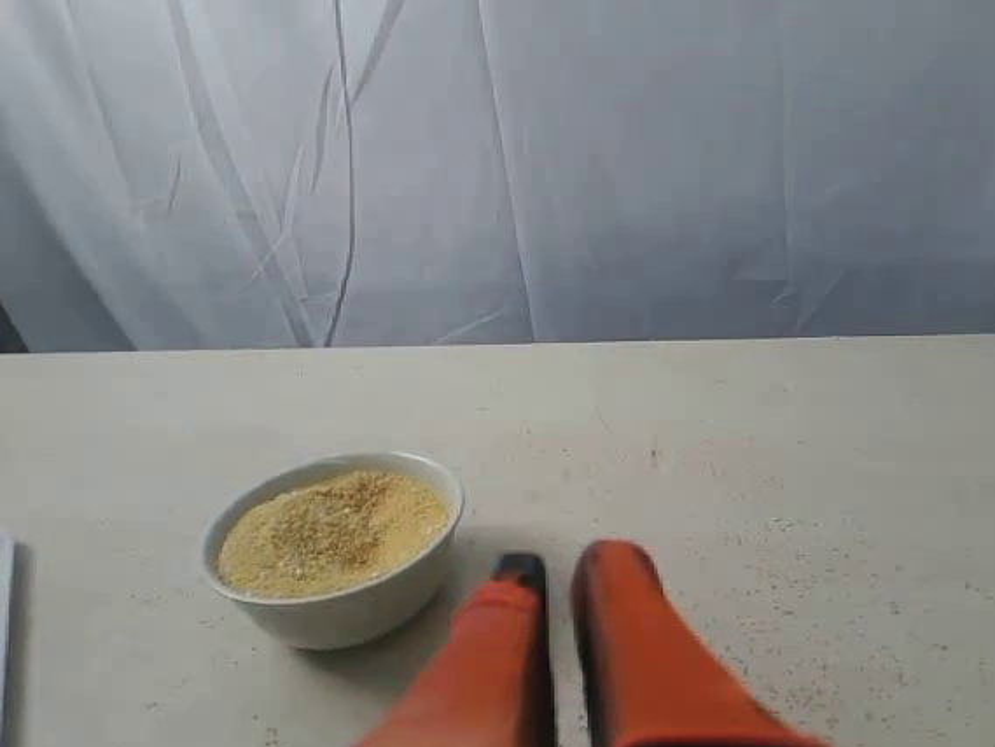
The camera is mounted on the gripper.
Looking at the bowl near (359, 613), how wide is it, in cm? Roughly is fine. 11 centimetres
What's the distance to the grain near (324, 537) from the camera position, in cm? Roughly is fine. 43 centimetres
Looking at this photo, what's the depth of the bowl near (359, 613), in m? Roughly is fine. 0.38 metres
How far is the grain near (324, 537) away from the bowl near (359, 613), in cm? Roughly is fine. 6 centimetres
